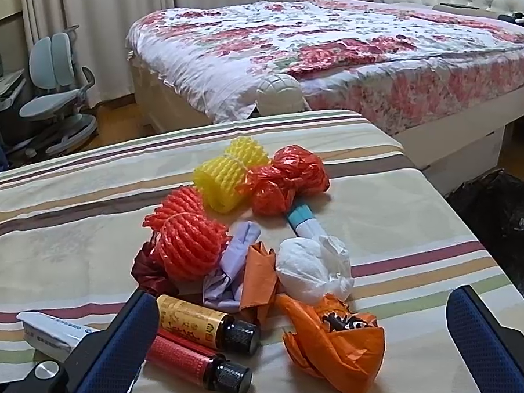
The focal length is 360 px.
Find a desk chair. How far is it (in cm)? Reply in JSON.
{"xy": [55, 90], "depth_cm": 200.5}
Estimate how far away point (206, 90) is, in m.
0.76
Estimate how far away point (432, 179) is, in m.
1.27
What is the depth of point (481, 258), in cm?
26.0
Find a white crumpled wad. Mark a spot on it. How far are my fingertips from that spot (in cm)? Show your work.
Where the fingertips would meet: at (300, 288), depth: about 13.1 cm
White crumpled wad: at (314, 270), depth: about 21.6 cm
Ahead = object depth - fingertip depth = 21.6 - 13.1 = 8.5 cm
Right of the fingertips: about 0.9 cm
Down from the fingertips: about 1.1 cm
Straight-line distance = sqrt(ahead^2 + right^2 + down^2) = sqrt(8.5^2 + 0.9^2 + 1.1^2) = 8.6 cm
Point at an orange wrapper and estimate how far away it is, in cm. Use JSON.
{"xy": [337, 345], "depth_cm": 16.9}
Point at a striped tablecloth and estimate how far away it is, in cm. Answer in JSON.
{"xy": [6, 223], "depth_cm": 32.0}
